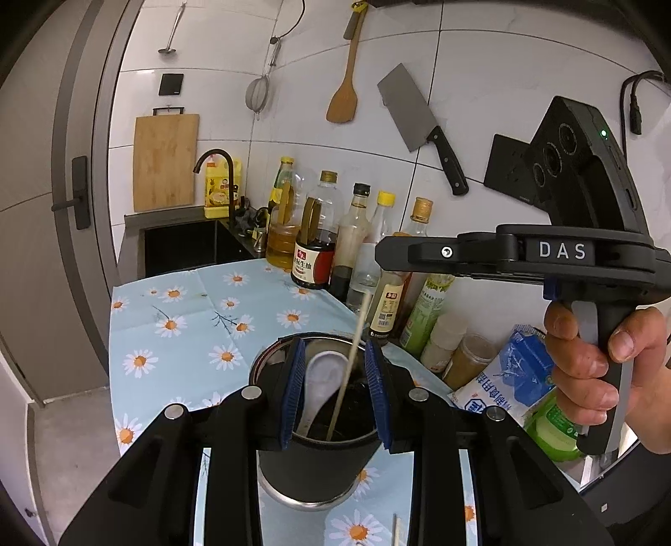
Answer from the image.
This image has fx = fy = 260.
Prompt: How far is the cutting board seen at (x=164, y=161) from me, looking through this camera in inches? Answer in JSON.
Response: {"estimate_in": 28.3}

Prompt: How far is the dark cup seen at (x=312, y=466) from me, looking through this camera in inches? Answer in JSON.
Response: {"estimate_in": 5.3}

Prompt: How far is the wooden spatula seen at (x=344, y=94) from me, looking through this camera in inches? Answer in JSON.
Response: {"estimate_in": 19.3}

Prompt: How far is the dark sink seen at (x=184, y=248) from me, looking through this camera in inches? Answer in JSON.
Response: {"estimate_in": 34.1}

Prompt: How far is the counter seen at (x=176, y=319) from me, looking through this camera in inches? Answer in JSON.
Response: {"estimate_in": 15.9}

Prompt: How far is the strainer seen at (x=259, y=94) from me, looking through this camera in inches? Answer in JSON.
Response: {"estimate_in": 27.9}

